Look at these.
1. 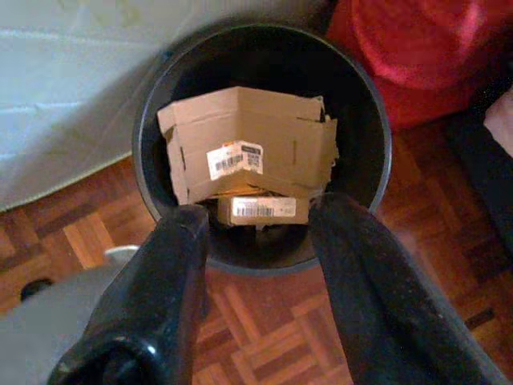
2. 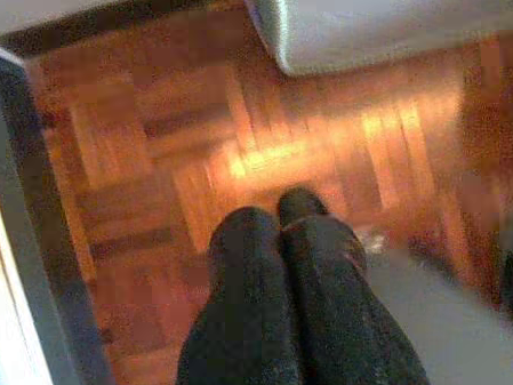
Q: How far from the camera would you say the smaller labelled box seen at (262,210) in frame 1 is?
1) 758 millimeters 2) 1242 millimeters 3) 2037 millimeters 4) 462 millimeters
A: 4) 462 millimeters
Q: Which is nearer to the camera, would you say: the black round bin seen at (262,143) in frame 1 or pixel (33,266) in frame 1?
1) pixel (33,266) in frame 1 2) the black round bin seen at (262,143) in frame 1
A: 2) the black round bin seen at (262,143) in frame 1
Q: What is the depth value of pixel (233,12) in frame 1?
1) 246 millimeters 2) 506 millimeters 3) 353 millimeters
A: 3) 353 millimeters
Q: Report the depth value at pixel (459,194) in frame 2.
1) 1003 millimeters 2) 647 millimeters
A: 2) 647 millimeters
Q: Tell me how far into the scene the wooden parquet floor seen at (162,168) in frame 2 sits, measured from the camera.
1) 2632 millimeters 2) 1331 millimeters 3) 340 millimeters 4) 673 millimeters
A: 4) 673 millimeters
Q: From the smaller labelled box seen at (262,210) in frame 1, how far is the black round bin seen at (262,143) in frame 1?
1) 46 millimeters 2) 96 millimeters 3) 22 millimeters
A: 2) 96 millimeters
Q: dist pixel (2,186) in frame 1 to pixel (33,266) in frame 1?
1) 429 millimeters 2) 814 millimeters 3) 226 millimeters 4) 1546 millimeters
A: 3) 226 millimeters
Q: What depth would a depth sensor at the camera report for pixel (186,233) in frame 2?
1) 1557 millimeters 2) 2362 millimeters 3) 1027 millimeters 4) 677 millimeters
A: 4) 677 millimeters
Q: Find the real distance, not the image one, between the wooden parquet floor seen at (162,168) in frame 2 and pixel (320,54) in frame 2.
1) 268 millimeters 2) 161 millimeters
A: 1) 268 millimeters
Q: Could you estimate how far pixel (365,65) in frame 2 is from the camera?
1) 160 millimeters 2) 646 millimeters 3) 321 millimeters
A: 2) 646 millimeters
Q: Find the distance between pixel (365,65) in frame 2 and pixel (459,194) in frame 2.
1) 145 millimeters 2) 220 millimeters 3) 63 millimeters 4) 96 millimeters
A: 2) 220 millimeters
